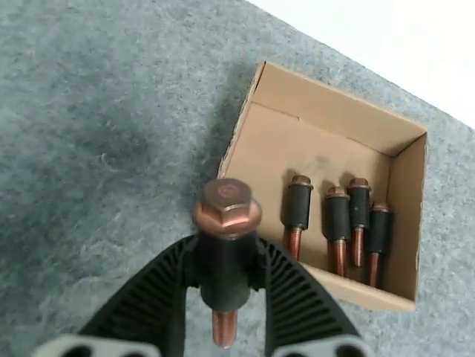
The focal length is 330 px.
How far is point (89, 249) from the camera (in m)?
0.240
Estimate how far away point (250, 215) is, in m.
0.101
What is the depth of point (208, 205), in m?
0.099
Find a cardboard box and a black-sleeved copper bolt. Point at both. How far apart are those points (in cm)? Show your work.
Cardboard box: pixel (302, 126), depth: about 32.2 cm
Black-sleeved copper bolt: pixel (358, 189), depth: about 28.7 cm
Offset in the image plane: about 7.3 cm
Depth offset = 32.2 - 28.7 = 3.5 cm
Total distance = sqrt(offset in the image plane^2 + depth offset^2) = sqrt(7.3^2 + 3.5^2) = 8.1 cm
